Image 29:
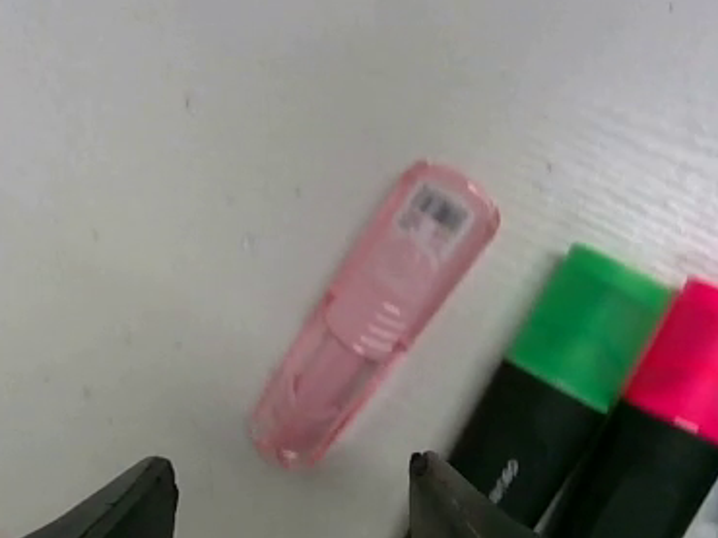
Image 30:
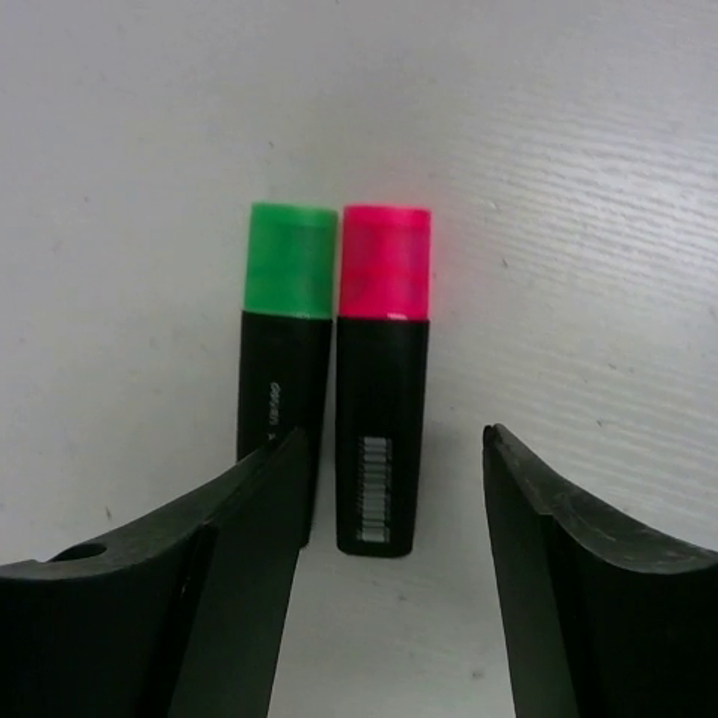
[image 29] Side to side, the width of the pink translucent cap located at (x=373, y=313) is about 0.026 m.
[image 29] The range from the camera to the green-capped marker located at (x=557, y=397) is 0.174 m.
